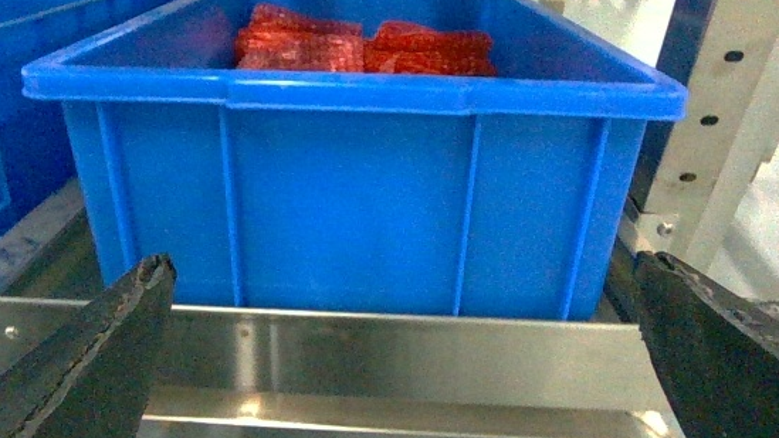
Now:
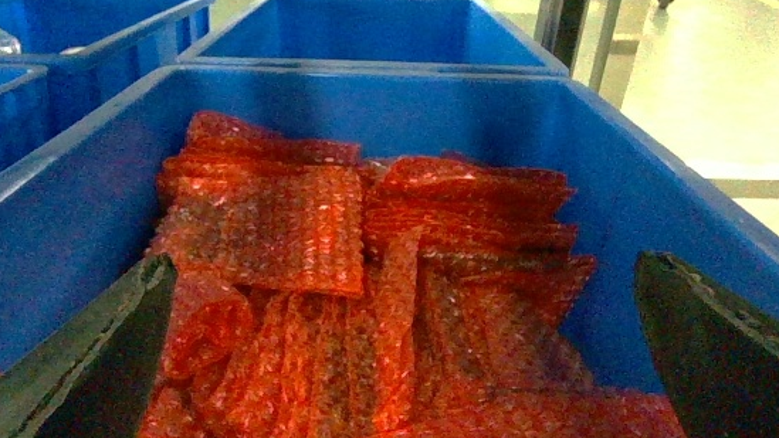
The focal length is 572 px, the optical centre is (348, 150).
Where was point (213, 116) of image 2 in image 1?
[268, 6]
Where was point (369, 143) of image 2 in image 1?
[367, 26]
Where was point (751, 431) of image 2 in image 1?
on the gripper
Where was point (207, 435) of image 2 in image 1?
hidden
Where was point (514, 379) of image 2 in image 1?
hidden
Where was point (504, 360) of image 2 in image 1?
hidden
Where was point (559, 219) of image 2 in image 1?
[486, 62]
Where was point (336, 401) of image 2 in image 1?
hidden
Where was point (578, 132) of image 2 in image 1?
[498, 10]
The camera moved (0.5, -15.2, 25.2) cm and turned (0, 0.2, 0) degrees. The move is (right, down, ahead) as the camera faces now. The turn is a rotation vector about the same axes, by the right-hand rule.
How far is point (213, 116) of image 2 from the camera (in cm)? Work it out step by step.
Same point in image 1: (268, 6)
Lens distortion: small
With the camera's turn undone = (268, 6) rotated by (0, -0.2, 0) degrees = (266, 6)
Shift in y = 6 - 116 = -110 px
Pixels from centre = 6 - 150 = -144 px
Depth = (focal length * move down - pixels from centre * move ahead) / shift = (572 * (-15.2) - (-144) * 25.2) / (-110) = (-8694.4 - (-3628.8)) / (-110) = -5065.6 / (-110) = 46.1 cm
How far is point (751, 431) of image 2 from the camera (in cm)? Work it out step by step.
Same point in image 1: it moves with the camera, so can't triangulate
Estimated depth ≈ 7.7 cm
